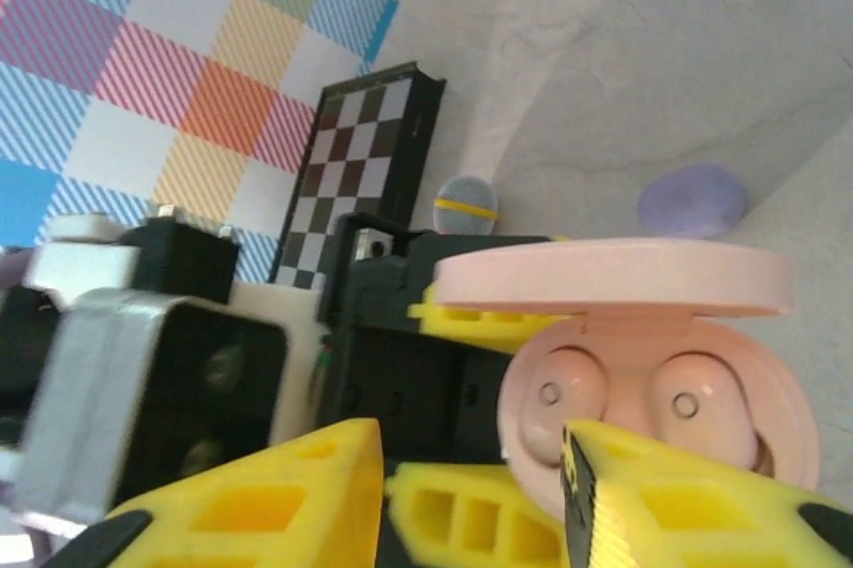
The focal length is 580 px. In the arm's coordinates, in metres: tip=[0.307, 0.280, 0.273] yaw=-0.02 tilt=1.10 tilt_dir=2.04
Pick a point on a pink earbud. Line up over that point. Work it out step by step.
Pink earbud: at (566, 387)
Going straight down, the gripper lands at: (848, 483)
Offset right in the image: about 0.005 m (measured in the arm's xy plane; from this camera angle, the point appears left of the landing spot)
Offset up in the image: about 0.012 m
Image right, in the arm's axes = (cos(yaw), sin(yaw)) = (cos(-0.02), sin(-0.02)) = (1.000, -0.020)
Image up, in the arm's axes = (-sin(yaw), cos(yaw)) = (0.020, 1.000)
Move = offset right * image right + offset up * image up = 0.005 * (1.000, -0.020) + 0.012 * (0.020, 1.000) = (0.005, 0.012) m
Goal = tip + move = (0.307, 0.280) + (0.005, 0.012) = (0.312, 0.292) m
Length of the move = sqrt(0.005^2 + 0.012^2) = 0.013 m
Lined up already (within 0.02 m)? 0.013 < 0.02, so yes
